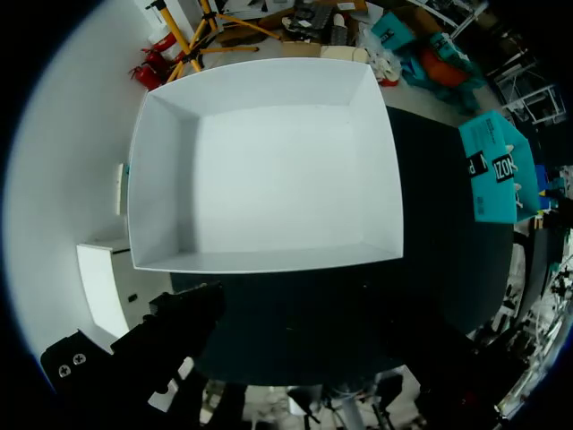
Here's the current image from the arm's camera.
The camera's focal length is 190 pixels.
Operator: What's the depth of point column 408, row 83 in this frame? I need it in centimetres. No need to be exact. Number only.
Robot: 110
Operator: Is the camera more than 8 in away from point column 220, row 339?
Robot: yes
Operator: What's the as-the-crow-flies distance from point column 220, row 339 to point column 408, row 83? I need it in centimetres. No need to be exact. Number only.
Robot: 203
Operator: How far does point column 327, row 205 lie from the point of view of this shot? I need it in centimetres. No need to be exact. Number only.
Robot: 34
